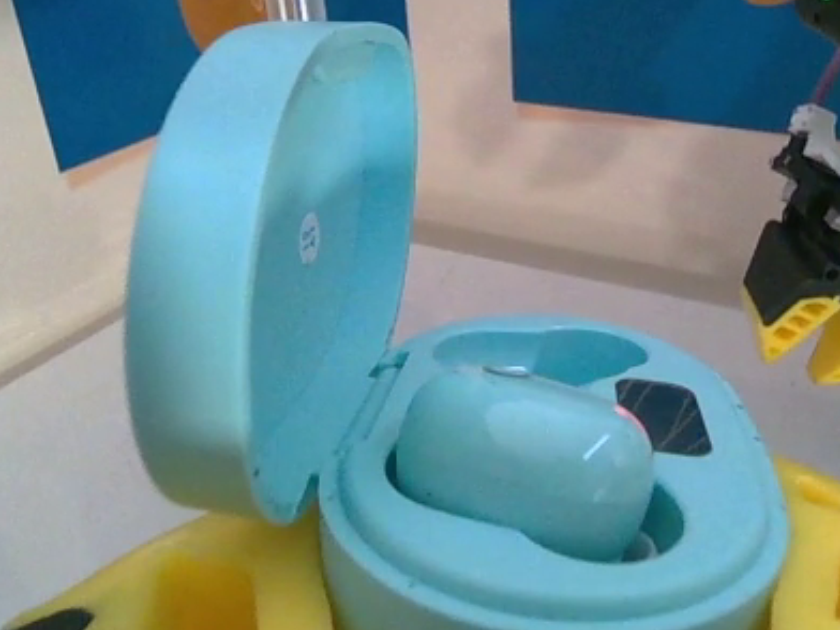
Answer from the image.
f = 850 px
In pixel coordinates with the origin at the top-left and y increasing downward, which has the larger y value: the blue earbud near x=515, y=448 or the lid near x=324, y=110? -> the blue earbud
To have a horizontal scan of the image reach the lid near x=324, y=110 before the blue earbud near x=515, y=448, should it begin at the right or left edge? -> left
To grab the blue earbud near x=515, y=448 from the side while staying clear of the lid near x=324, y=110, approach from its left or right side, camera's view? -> right
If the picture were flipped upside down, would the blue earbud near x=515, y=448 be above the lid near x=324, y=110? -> yes
